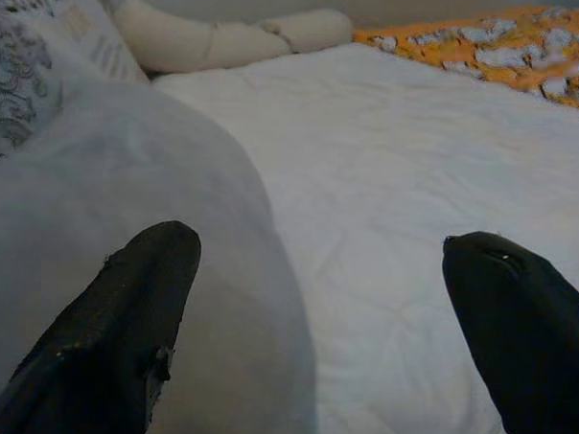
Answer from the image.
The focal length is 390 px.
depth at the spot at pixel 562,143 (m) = 0.618
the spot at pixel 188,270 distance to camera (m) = 0.097
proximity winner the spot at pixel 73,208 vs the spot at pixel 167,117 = spot at pixel 73,208
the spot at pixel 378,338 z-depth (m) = 0.351
